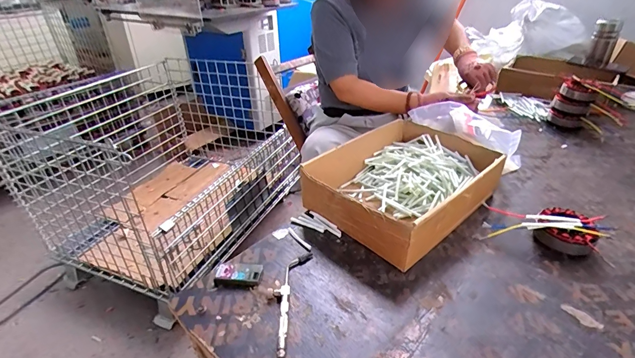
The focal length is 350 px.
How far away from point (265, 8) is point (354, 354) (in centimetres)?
168.7

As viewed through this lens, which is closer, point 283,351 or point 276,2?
point 283,351

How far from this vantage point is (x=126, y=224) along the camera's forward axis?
1.35 meters

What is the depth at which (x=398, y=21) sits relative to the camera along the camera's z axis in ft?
3.79

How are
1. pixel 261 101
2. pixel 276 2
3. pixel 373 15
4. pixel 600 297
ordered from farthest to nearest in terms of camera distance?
pixel 276 2, pixel 261 101, pixel 373 15, pixel 600 297

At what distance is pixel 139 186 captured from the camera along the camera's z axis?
159.7 centimetres

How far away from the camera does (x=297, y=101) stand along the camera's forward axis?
1240mm

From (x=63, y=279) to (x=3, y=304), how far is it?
0.714 feet

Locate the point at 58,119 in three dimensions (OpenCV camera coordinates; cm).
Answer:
(-129.3, -29.8, 177.0)

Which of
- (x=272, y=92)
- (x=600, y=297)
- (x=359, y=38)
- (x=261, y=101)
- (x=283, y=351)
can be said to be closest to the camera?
(x=283, y=351)

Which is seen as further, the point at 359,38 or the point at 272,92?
the point at 272,92

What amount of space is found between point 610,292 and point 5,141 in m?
1.55

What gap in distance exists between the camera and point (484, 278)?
523 millimetres

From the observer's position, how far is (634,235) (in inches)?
23.36

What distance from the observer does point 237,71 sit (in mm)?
1443

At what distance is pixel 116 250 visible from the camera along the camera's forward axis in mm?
1133

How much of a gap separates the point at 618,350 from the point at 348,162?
0.48m

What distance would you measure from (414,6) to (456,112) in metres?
0.55

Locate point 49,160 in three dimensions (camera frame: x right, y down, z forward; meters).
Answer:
(-0.887, -0.060, 1.171)

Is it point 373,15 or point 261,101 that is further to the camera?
point 261,101

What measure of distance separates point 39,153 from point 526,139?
4.734 feet

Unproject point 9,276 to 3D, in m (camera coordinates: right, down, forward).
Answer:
(-1.198, 0.380, 1.376)

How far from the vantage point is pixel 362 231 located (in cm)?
56.8
